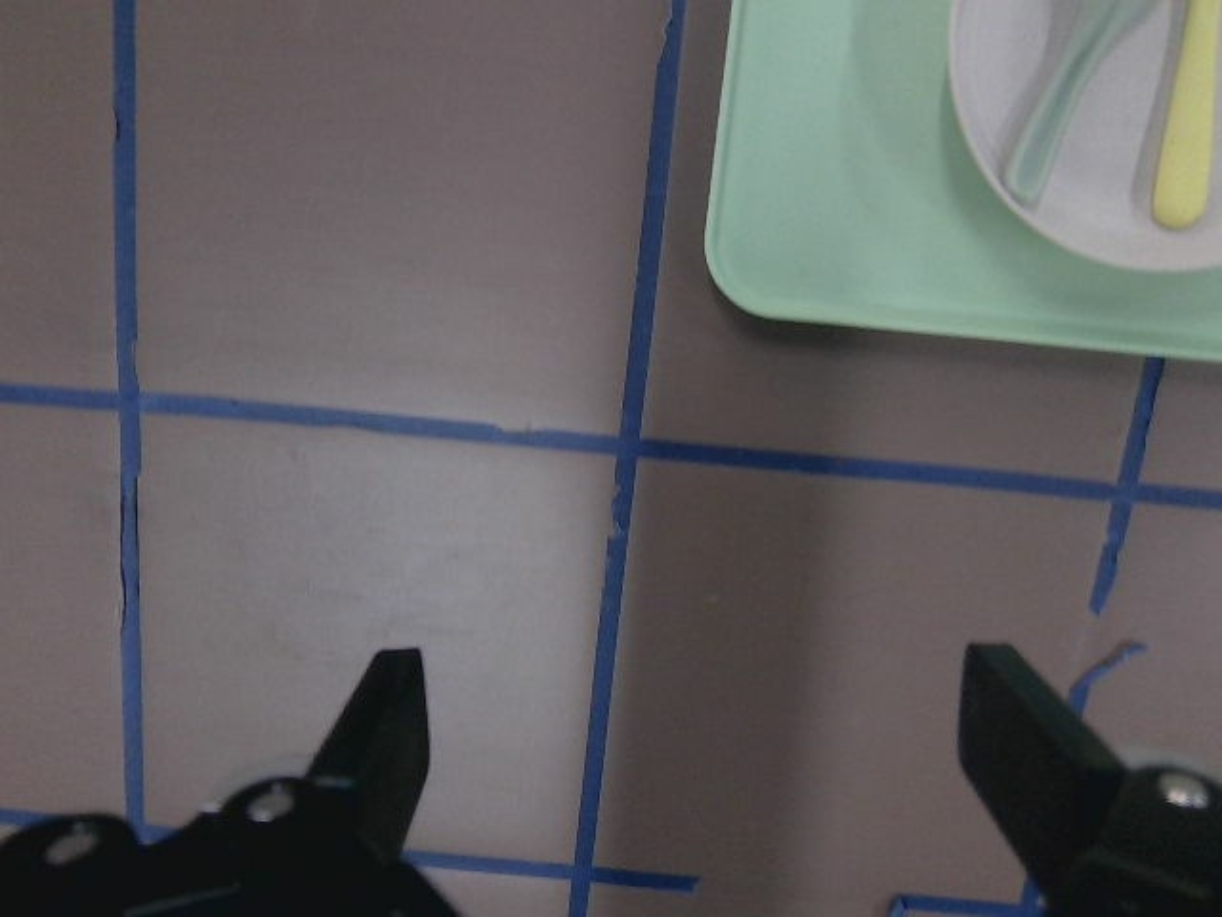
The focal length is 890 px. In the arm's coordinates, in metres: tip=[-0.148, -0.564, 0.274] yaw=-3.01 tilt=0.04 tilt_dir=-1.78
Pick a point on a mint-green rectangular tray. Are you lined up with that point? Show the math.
Mint-green rectangular tray: pixel (854, 214)
Going straight down, the gripper lands at: (657, 441)
Offset right in the image ~ 0.088 m
Offset up in the image ~ 0.101 m
Image right, in the arm's axes = (cos(yaw), sin(yaw)) = (cos(-3.01), sin(-3.01)) = (-0.991, -0.131)
Image up, in the arm's axes = (-sin(yaw), cos(yaw)) = (0.131, -0.991)
Move = offset right * image right + offset up * image up = 0.088 * (-0.991, -0.131) + 0.101 * (0.131, -0.991) = (-0.074, -0.112) m
Goal = tip + move = (-0.148, -0.564) + (-0.074, -0.112) = (-0.222, -0.676) m
Length of the move = sqrt((-0.074)**2 + (-0.112)**2) = 0.134 m
Lined up (within 0.02 m)? 0.134 >= 0.02, so no
